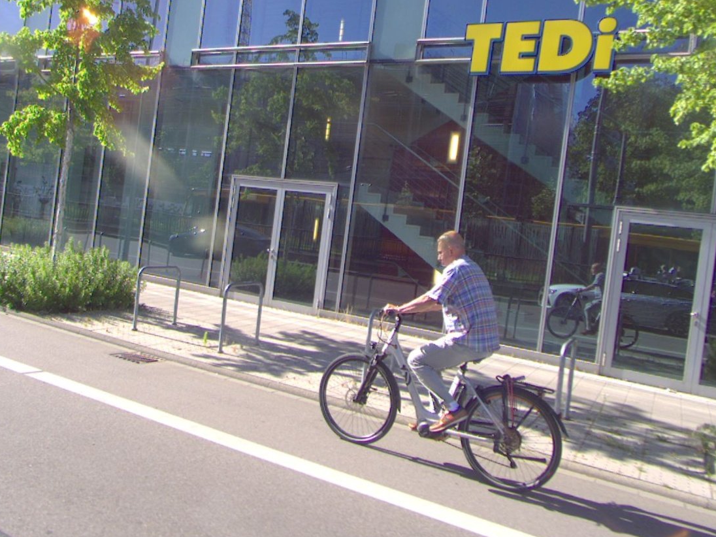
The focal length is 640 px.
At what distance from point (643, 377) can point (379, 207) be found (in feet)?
16.6

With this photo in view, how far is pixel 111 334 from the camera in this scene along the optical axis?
833cm

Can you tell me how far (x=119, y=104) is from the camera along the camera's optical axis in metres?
11.4

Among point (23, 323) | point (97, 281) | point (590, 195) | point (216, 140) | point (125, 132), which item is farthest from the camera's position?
point (216, 140)

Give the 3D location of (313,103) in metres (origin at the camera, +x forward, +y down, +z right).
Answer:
(16.53, -4.12, -1.17)

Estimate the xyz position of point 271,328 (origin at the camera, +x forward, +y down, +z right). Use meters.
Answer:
(10.28, 0.92, -1.40)

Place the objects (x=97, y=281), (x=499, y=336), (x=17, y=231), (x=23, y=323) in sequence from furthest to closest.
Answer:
(x=17, y=231), (x=97, y=281), (x=23, y=323), (x=499, y=336)

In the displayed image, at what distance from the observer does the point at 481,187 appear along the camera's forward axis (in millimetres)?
30980

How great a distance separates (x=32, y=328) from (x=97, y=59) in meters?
4.08

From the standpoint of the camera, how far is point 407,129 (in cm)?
1691

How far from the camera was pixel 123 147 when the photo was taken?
36.5 ft

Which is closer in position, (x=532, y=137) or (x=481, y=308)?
(x=481, y=308)

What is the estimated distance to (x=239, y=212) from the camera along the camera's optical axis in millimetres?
12763

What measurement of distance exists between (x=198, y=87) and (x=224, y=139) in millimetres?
2413

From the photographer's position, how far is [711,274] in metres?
9.42

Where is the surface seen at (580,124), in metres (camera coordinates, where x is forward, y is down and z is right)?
(10.10, -2.10, 3.32)

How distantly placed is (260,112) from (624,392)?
10.5 m

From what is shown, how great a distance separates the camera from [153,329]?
898cm

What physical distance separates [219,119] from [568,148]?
791 centimetres

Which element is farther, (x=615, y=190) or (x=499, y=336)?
(x=615, y=190)

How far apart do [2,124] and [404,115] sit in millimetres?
9822

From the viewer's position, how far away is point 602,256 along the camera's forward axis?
9974 millimetres

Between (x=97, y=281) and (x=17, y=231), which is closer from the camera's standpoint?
(x=97, y=281)
